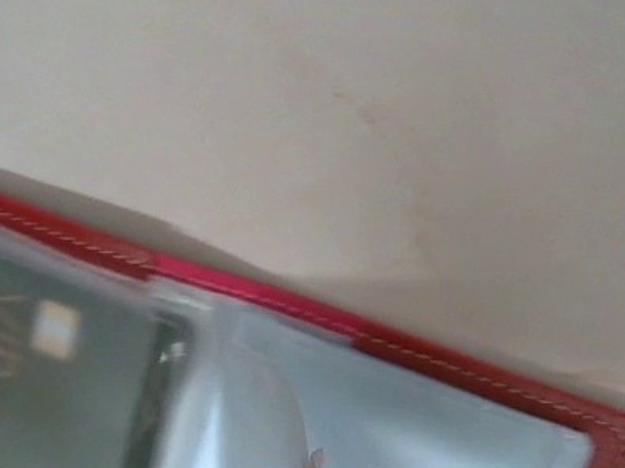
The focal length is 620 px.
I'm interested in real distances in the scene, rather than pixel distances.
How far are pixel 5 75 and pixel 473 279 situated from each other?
10.5 cm

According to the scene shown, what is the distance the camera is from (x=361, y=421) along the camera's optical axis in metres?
0.128

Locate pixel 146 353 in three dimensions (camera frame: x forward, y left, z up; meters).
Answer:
(0.128, 0.035, -0.025)

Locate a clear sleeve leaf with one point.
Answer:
(249, 429)

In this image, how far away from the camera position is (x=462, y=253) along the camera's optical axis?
121mm

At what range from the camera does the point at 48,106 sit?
0.130 meters

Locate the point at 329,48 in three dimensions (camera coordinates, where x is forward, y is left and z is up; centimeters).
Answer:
(12.0, -0.3, 3.5)

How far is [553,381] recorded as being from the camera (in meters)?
0.121

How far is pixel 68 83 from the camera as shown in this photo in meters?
0.129

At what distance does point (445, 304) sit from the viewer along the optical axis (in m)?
0.122

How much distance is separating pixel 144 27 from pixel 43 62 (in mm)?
23

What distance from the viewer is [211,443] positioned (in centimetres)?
13.0

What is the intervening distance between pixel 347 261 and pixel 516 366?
3.9cm

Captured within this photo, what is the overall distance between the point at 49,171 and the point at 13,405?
0.051m

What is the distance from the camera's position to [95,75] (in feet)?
0.419
